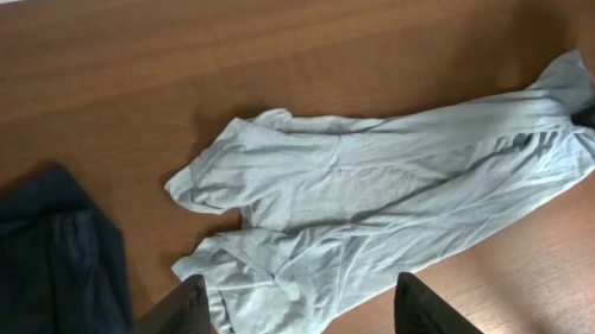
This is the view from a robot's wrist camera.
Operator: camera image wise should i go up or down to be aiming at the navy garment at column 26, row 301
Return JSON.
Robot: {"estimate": "down"}
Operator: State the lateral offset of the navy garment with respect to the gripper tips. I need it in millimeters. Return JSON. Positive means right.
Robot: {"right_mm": -264}
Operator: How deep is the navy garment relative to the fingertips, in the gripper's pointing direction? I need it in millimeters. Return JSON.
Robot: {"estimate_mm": 194}
